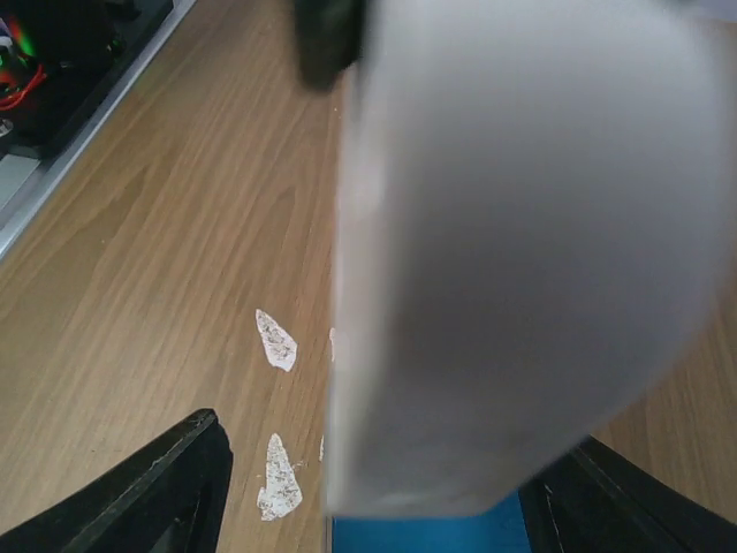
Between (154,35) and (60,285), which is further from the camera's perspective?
(154,35)

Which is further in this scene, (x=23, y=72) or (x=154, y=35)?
(x=154, y=35)

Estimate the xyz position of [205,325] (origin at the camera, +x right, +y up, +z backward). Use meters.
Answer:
(-0.083, -0.024, -0.227)

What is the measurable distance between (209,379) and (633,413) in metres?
0.209

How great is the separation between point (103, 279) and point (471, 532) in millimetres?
216

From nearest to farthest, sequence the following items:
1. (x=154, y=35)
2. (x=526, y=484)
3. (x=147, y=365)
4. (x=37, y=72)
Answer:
(x=526, y=484), (x=147, y=365), (x=37, y=72), (x=154, y=35)

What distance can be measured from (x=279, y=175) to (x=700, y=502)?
27.9 cm

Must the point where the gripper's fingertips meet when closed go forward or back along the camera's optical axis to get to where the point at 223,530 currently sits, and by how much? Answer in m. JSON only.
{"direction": "forward", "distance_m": 0.084}

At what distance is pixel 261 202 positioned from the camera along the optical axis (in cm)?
27.3

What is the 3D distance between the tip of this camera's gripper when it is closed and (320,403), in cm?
12.1

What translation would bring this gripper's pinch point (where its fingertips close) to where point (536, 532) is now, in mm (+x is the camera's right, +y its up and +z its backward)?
(30, -14, 13)

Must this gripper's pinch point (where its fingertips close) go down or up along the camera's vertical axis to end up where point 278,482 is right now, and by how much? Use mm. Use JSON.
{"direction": "down", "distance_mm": 54}

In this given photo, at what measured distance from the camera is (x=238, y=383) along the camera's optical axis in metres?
0.213

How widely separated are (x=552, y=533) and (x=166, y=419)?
174mm

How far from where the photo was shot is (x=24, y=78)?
0.980 ft

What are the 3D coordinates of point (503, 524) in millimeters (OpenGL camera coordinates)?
(56, -104, -188)

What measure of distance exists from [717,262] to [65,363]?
14.74 inches

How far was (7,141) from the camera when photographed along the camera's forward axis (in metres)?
0.270

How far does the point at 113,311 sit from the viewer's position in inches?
8.89

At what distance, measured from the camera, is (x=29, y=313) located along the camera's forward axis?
0.221 m

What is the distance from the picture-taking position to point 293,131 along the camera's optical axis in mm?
309

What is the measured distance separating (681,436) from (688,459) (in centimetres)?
1.1

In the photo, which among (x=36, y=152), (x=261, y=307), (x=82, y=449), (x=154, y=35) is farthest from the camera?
(x=154, y=35)

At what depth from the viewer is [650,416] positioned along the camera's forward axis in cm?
22.3

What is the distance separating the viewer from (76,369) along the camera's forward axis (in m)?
0.209

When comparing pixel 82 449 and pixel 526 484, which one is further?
pixel 82 449

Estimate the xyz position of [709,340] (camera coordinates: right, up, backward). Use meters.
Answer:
(0.190, -0.035, -0.250)
